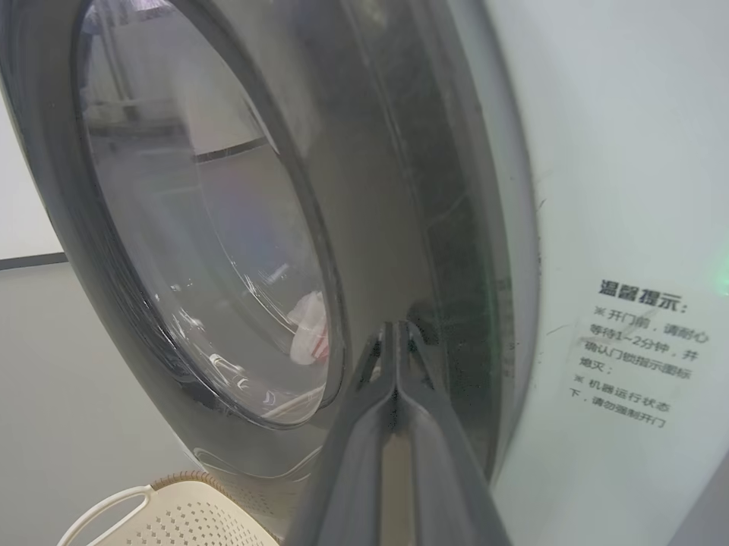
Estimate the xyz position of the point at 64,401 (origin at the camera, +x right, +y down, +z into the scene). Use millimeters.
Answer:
(-606, 261, 759)

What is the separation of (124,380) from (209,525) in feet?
1.712

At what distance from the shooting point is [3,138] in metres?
1.226

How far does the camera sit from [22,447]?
66.0 cm

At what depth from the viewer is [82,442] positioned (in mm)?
661

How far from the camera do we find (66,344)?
94.2cm

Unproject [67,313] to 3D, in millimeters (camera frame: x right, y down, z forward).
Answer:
(-848, 117, 1081)

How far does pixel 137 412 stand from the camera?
72.1 centimetres

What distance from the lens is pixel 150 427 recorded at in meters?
0.681

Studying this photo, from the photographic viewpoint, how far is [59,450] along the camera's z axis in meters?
0.651

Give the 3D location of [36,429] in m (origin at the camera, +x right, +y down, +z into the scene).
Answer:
(-0.613, 0.294, 0.697)

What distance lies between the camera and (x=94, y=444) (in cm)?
65.8

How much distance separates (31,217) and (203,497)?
4.769ft

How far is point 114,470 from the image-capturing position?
605mm
